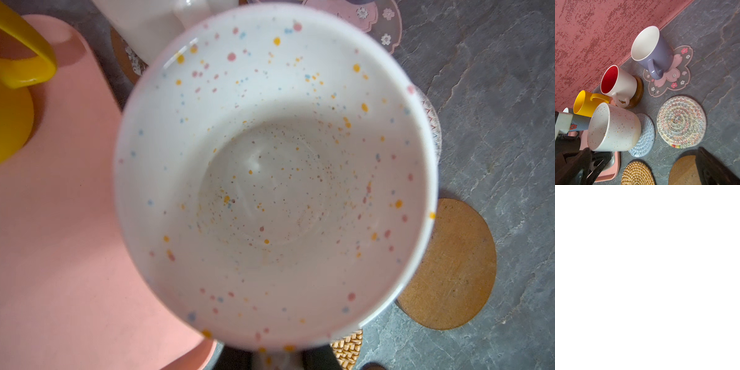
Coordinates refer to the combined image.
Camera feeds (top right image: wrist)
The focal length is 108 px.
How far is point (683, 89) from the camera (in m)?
0.26
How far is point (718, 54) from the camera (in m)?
0.23
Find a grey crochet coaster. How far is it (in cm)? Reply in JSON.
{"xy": [645, 137], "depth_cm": 27.5}
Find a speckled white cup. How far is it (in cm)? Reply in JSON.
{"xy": [613, 127], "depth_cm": 19.4}
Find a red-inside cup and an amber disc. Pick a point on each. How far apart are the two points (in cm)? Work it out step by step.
Red-inside cup: at (619, 84), depth ~ 28.6 cm
Amber disc: at (637, 96), depth ~ 33.0 cm
Offset across the image ~ 5.5 cm
Depth offset = 33.0 - 28.6 = 4.4 cm
Distance = sqrt(offset across the image**2 + depth offset**2) = sqrt(5.5**2 + 4.4**2) = 7.0 cm
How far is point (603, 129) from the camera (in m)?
0.26
